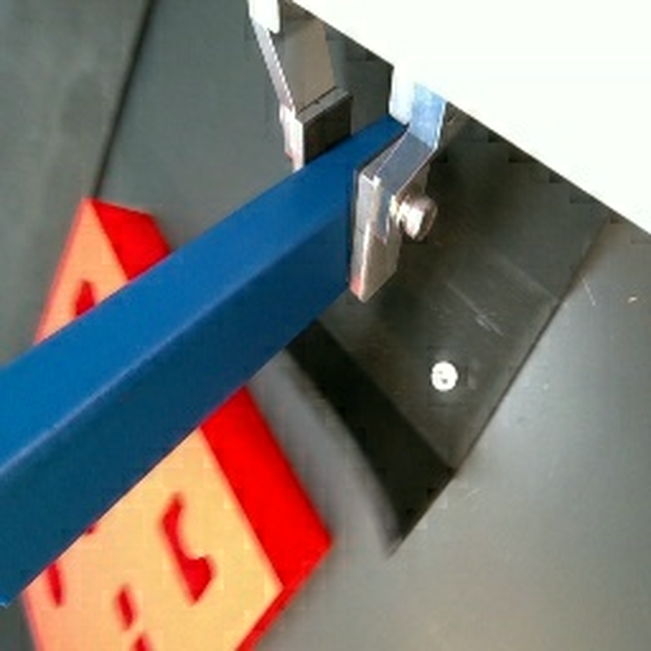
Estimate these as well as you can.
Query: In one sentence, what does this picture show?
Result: A close-up of a blue bar held between metal gripper jaws, above a dark grey surface with a red-edged, orange-faced block on it.
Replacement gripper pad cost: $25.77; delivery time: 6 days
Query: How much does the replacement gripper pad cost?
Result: $25.77
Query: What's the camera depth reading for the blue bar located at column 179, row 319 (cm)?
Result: 9.9 centimeters
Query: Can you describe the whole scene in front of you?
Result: A long blue bar runs in from the left and ends between two metal jaws near the top of the view. Behind it, a block with a pale orange face, red sides and red markings lies on a dark grey surface. A white shape covers the top right corner, and a small, round, pale screw-like dot shows on a black panel.
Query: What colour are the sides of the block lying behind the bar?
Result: Bright red
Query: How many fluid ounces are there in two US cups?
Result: There are 16 US fluid ounces in two US cups.
